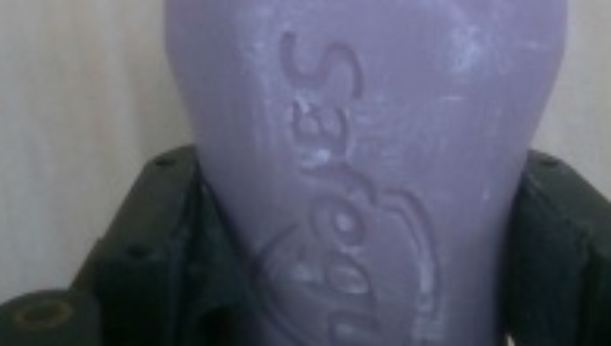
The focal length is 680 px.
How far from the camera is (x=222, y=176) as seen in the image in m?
0.077

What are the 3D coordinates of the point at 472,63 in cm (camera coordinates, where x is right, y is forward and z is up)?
(1.7, 7.1, 1.1)

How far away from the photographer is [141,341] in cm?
7.0

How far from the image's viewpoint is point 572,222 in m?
0.076

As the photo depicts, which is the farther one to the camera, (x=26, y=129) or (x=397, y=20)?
(x=26, y=129)

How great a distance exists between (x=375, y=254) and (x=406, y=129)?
0.014 m

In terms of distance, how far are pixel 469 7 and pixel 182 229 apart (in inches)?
1.54

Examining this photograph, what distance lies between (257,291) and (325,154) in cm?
1.8

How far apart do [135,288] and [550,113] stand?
4.05 inches

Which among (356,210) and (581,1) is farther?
(581,1)

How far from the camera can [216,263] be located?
78 millimetres

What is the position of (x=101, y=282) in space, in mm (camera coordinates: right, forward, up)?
(-21, 68, -11)

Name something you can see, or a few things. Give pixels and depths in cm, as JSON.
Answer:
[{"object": "purple soap", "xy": [369, 182], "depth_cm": 7.1}]

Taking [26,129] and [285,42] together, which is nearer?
[285,42]

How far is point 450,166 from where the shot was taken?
72 millimetres

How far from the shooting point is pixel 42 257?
0.452ft

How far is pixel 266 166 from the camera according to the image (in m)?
0.073

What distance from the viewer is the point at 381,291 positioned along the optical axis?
74 mm
